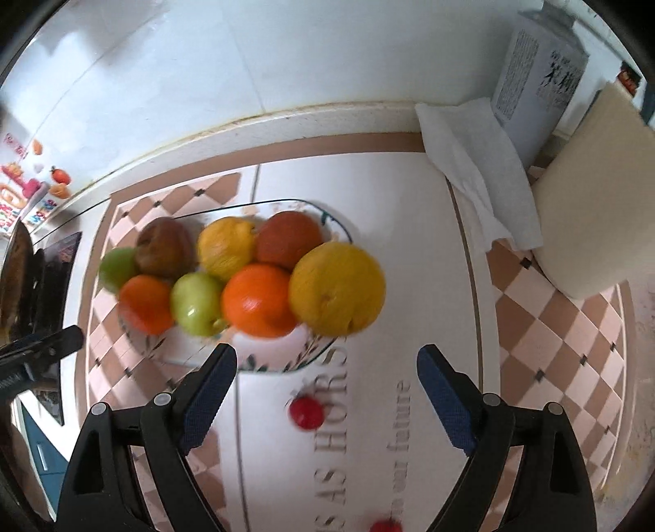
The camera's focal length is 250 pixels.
the spot at pixel x=411, y=130 depth from viewpoint - 276 millimeters.
camera depth of the spot at pixel x=361, y=110 - 253 millimeters.
the spot at pixel x=443, y=173 depth beyond the spot at pixel x=297, y=294 - 98 millimeters.
lens-to-spot at pixel x=230, y=302 distance - 173 millimeters.
line length the spot at pixel x=388, y=210 to the spot at pixel x=361, y=110 - 132 millimeters.
the spot at pixel x=264, y=165 depth (from camera) - 292 millimeters.
